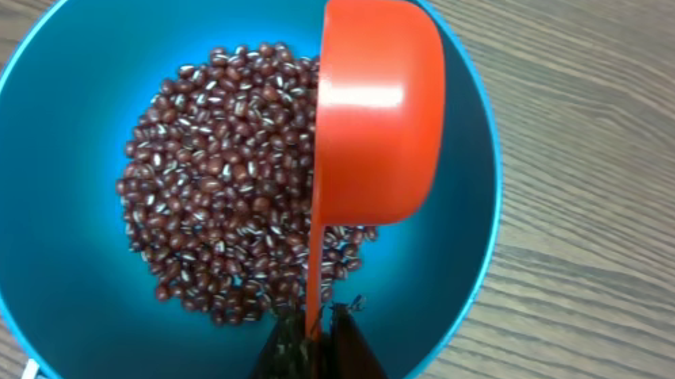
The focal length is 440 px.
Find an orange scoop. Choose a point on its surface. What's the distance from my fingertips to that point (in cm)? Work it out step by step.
Where the fingertips would meet: at (327, 334), depth ~ 9.5 cm
Orange scoop: at (381, 54), depth ~ 9.0 cm
Ahead = object depth - fingertip depth = 9.0 - 9.5 = -0.5 cm
Right of the fingertips ~ 1.1 cm
Down from the fingertips ~ -5.9 cm
Total distance = sqrt(ahead**2 + right**2 + down**2) = sqrt((-0.5)**2 + 1.1**2 + (-5.9)**2) = 6.0 cm
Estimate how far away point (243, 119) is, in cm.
19.2
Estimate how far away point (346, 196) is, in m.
0.10
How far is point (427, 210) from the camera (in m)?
0.18
